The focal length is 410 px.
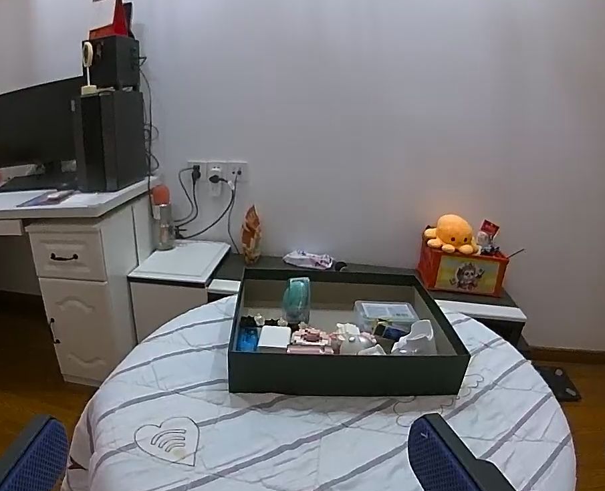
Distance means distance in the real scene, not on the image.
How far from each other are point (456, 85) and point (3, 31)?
2126mm

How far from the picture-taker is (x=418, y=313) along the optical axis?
619mm

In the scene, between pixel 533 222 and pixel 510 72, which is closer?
pixel 510 72

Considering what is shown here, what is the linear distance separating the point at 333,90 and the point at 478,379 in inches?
51.78

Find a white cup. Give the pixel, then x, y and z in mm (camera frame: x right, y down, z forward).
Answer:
(417,338), at (139, 106, 469)

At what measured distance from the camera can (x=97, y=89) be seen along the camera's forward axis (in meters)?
1.269

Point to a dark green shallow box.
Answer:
(347, 377)

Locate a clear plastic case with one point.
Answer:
(385, 313)

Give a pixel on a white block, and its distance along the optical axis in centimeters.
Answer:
[273,338], 50.7 centimeters

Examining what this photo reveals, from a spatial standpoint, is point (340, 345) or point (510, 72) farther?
point (510, 72)

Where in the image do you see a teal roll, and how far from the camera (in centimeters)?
(297, 296), 55.9 centimeters

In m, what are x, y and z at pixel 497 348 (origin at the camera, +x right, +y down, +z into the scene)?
(0.296, 0.142, 0.554)

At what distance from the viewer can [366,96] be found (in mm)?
1542

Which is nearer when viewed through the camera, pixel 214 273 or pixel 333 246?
pixel 214 273

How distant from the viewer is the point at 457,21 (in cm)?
142.2

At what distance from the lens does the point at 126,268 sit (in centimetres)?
138.0

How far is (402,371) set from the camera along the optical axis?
0.437 meters

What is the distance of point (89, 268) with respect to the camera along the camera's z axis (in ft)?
4.020

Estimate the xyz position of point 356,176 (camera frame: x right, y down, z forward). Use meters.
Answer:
(0.221, -0.278, 1.640)

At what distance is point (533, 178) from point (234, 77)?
1.318 meters

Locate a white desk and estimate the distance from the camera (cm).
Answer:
(31,215), 116.6 cm

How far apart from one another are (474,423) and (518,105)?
1541mm

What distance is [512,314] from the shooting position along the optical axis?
4.506 feet
